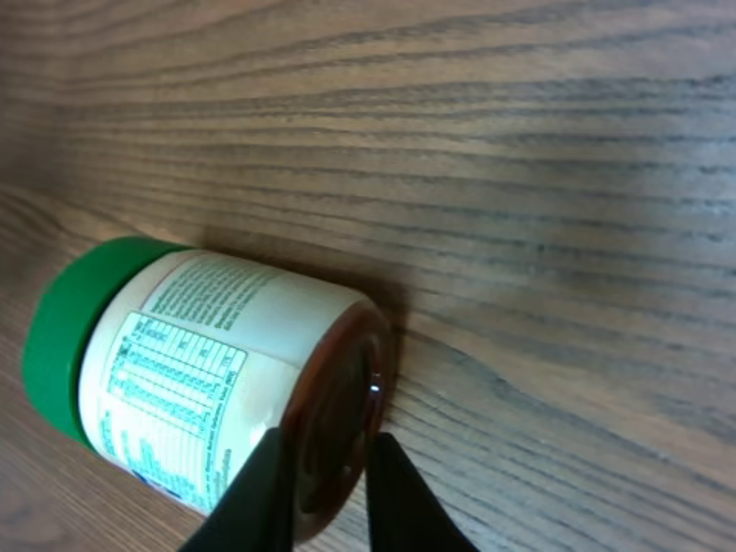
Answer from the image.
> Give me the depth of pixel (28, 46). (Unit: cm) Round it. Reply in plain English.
Pixel (28, 46) lies at roughly 22cm from the camera.
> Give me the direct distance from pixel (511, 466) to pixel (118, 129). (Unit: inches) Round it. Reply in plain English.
The Euclidean distance from pixel (511, 466) to pixel (118, 129) measures 8in.
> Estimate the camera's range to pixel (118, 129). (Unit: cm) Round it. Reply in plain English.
The camera sees pixel (118, 129) at a depth of 20cm.
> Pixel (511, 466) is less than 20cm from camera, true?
yes
